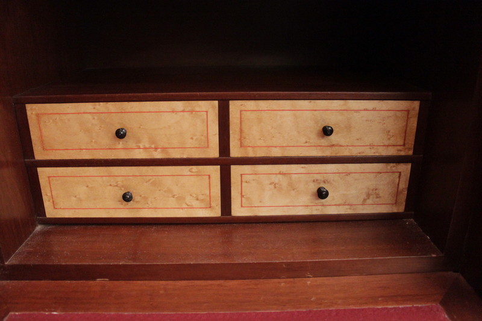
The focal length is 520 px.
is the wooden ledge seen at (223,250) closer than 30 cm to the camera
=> No.
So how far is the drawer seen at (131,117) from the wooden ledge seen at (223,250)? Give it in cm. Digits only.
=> 23.9
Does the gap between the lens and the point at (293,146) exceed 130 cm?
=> No.
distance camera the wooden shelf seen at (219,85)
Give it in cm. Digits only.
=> 81.0
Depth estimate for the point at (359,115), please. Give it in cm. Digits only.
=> 78.5
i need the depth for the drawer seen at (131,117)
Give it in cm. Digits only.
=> 77.6
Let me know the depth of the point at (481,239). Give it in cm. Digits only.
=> 72.4
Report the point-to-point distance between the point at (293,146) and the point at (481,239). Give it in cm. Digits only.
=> 29.4
